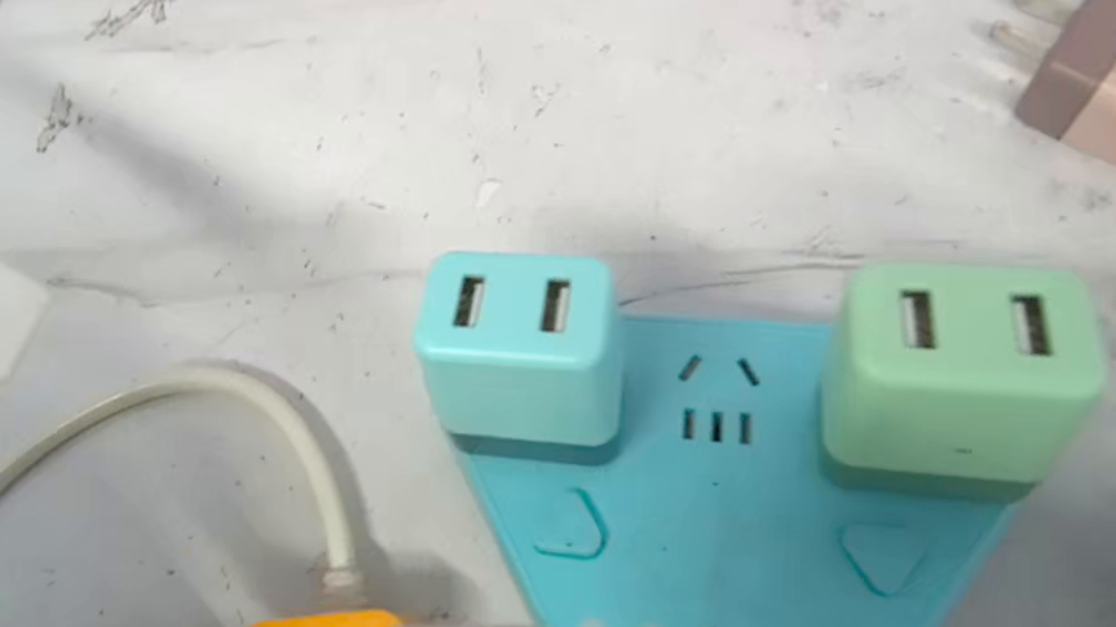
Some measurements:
**If the camera stays put, does the plug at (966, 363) need to go right or left to end up horizontally centred? Answer in JSON.**
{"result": "left"}

**With the gripper camera view in mind, would the teal socket block at (517, 336) be narrower than 7.1 cm? Answer in JSON.**
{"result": true}

**Imagine someone sliding the teal socket block at (517, 336) over to the plug. Right or left, in the image? Answer in JSON.**
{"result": "right"}

